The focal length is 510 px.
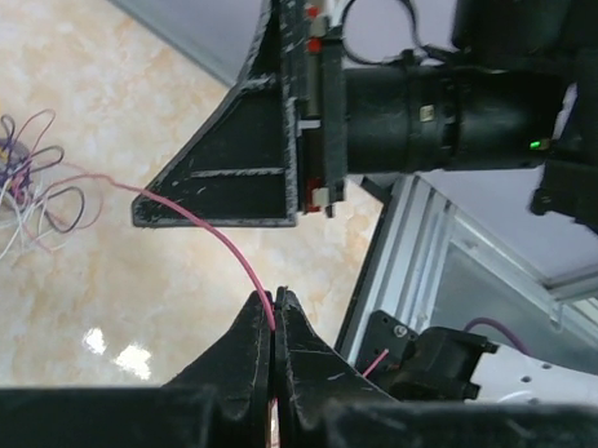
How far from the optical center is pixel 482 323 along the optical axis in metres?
0.66

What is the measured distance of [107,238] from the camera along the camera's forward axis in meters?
0.45

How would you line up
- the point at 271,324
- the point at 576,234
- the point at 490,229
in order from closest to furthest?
the point at 271,324, the point at 576,234, the point at 490,229

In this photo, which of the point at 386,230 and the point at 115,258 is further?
the point at 386,230

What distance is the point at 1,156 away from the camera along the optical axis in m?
0.39

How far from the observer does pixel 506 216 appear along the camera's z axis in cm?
69.9

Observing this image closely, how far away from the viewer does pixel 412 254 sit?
0.64 metres

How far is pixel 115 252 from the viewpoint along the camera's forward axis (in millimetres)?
450

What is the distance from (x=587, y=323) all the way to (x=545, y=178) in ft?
2.15

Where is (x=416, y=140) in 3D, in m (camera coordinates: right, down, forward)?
(0.057, -0.041, 0.250)

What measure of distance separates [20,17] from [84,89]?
9.4cm

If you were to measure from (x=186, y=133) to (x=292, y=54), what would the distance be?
35.3 centimetres

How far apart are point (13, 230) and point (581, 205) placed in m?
0.41

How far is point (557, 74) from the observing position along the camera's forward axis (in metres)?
0.23

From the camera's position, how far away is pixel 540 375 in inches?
15.18

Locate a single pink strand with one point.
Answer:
[212,231]

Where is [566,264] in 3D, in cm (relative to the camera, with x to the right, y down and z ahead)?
(37.5, 5.7, 72.5)

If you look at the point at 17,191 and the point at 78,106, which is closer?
the point at 17,191
